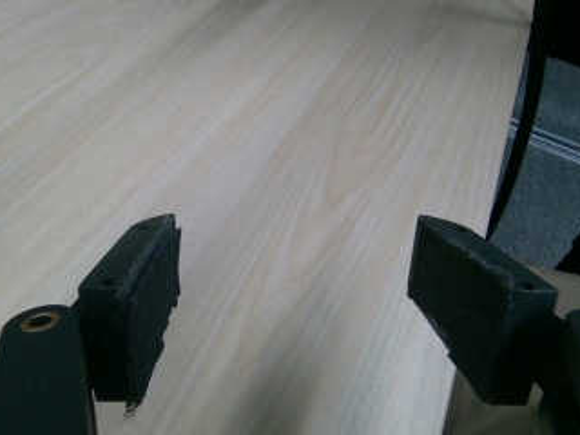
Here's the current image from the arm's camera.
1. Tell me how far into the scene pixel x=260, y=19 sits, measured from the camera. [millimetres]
about 262 millimeters
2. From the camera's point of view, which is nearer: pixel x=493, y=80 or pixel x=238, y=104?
pixel x=238, y=104
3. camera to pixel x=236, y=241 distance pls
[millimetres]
about 165 millimeters
